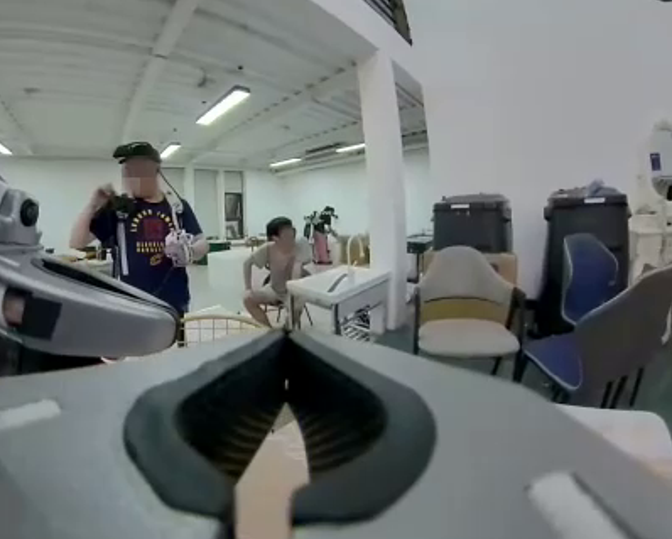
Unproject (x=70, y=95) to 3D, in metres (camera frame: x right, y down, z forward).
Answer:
(-2.944, -1.774, 1.395)

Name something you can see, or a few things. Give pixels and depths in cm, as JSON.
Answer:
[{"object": "standing person", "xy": [140, 234], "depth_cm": 98.7}]

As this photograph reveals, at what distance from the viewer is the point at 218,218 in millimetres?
5035

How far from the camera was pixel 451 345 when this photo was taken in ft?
3.50

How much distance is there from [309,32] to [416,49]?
1.33m

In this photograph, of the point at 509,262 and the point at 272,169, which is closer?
the point at 509,262

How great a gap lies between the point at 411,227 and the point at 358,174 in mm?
1551

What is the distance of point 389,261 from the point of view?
79.80 inches

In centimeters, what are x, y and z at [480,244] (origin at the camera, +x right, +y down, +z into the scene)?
(101.7, -13.8, 172.8)

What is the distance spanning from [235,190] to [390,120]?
411.8 centimetres

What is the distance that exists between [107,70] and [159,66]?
72.0 cm

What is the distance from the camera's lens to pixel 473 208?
1.70 metres

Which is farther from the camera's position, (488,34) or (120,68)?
(488,34)

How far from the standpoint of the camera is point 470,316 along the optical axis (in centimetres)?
133.0

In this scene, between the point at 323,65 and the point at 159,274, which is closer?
the point at 159,274

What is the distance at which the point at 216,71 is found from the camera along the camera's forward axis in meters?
1.85

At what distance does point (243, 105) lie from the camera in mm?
2773

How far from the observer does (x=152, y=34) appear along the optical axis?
1089 millimetres
